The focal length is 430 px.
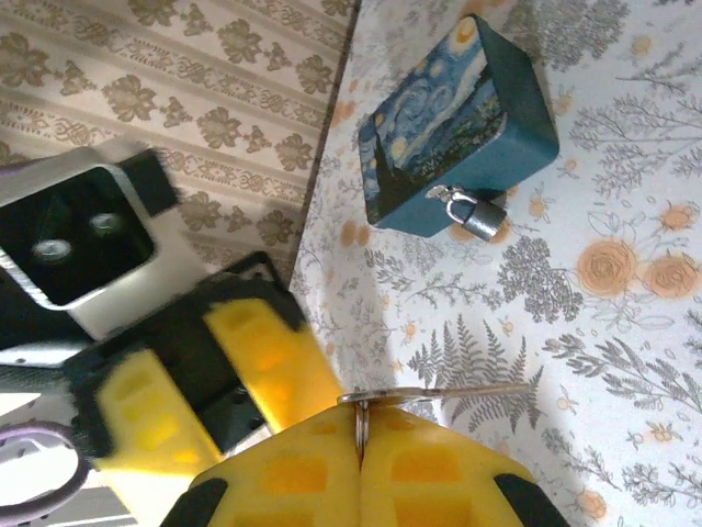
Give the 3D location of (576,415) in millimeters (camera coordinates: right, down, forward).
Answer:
(160, 110, 306)

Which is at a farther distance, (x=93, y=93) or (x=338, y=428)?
(x=93, y=93)

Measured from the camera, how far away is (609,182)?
0.31 meters

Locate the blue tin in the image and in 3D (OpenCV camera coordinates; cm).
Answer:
[450,98], at (8.1, -13.9, 36.1)

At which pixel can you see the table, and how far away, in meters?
(614, 362), 0.290 meters

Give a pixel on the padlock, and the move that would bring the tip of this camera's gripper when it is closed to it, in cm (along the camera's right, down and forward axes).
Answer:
(479,215), offset (11.0, -7.8, 28.6)

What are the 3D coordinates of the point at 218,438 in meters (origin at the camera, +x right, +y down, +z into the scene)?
(-0.056, 0.072, 0.175)

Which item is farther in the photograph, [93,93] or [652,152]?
[93,93]

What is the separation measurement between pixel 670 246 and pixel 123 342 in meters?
0.32

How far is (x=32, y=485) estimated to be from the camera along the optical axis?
0.28 metres

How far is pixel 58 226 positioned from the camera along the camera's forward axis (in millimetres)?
138

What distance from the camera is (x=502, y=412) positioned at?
0.36 metres

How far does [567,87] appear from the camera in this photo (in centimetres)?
35.4

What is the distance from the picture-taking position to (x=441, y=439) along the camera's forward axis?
0.07 m

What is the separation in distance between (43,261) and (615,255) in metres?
0.33

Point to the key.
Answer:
[438,392]

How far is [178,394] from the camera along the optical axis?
0.13 metres

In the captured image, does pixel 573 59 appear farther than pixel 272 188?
No

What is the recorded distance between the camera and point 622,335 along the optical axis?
0.29 m

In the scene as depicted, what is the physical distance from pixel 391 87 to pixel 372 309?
0.983 feet
